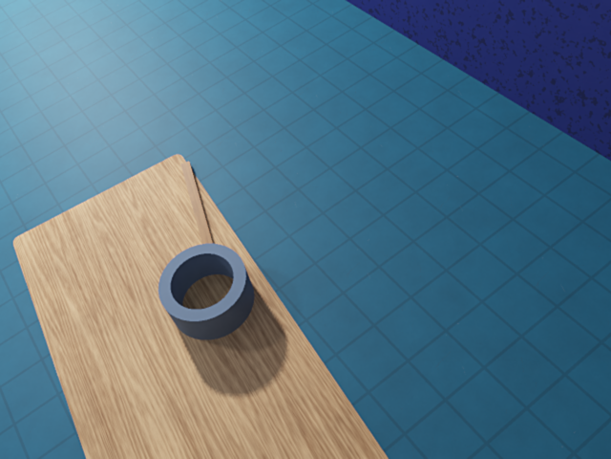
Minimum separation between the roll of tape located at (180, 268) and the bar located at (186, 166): 0.5 centimeters
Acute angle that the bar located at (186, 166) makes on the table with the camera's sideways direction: 72 degrees
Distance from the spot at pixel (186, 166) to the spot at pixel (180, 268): 20.5 centimeters
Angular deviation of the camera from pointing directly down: 37 degrees
